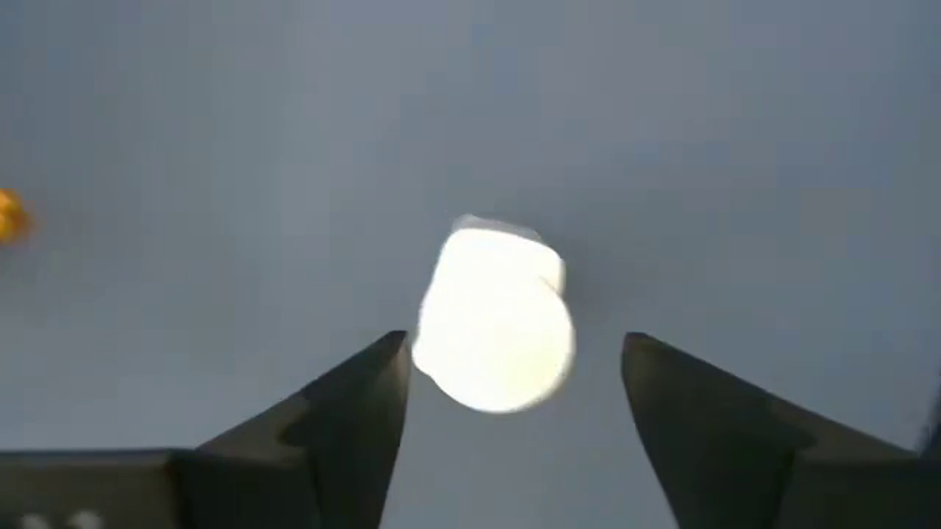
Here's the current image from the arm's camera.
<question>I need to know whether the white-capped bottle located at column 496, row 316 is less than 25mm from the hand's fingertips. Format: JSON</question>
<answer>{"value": true}</answer>
